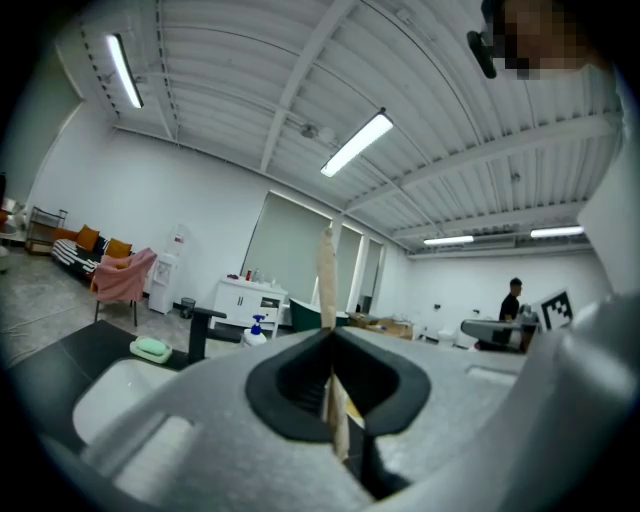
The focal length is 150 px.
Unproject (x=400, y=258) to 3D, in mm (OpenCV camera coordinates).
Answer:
(2560, 121, 4847)

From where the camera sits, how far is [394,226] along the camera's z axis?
157.09 inches

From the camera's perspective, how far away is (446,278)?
3852mm

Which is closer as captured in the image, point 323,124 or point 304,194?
point 323,124

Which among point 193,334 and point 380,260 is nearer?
point 193,334

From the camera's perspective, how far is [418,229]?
11.708 feet

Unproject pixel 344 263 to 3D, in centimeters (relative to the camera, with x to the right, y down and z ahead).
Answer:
(47.6, 21.3, 372.8)

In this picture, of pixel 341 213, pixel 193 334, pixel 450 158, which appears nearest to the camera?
pixel 193 334

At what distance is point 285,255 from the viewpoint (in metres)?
2.959

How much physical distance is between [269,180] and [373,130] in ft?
7.447

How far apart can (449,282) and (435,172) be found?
3633mm

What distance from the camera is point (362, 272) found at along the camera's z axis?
3939 millimetres

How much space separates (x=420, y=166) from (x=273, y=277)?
312.0 cm

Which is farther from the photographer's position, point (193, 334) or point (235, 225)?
point (235, 225)

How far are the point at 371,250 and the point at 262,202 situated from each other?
3096mm

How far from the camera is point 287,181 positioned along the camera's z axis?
277.6cm

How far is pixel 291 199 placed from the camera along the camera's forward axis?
304.5 cm

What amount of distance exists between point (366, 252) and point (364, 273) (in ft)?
1.904

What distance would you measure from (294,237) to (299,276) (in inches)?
32.33

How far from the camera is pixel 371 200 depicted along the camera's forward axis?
9.067ft

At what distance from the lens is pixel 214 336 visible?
363 mm

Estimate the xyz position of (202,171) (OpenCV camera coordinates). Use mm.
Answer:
(-2236, -1523, 2096)

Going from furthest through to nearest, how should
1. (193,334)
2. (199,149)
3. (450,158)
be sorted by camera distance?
(199,149) > (450,158) > (193,334)
